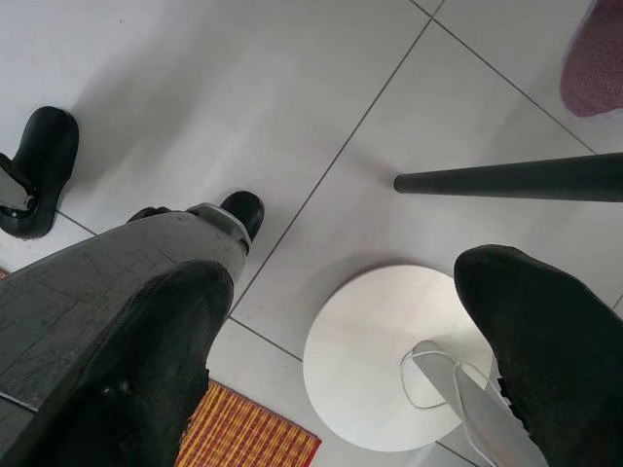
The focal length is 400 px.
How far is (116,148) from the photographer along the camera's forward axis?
576 millimetres

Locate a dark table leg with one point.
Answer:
(506,176)

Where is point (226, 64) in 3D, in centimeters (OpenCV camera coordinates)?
(-12.6, -24.3, 58.5)

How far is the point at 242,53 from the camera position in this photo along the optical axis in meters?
0.586

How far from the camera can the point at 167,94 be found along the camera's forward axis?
0.579 meters

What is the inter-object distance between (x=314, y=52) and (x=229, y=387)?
0.551 m

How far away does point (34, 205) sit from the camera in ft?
1.798

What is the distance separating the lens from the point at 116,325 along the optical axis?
0.218 feet

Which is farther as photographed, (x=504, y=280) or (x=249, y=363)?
(x=249, y=363)

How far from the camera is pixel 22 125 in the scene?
558mm

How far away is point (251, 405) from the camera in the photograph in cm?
66.1

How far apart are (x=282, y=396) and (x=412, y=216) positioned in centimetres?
36.8

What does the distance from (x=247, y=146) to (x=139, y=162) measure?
0.160 m

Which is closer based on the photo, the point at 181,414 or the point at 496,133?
the point at 181,414

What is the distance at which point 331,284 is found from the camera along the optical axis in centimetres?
64.6

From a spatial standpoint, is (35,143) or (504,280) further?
(35,143)

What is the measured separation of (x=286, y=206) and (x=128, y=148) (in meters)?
0.248

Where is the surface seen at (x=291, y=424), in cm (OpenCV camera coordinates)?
(-3.3, 33.3, 67.0)
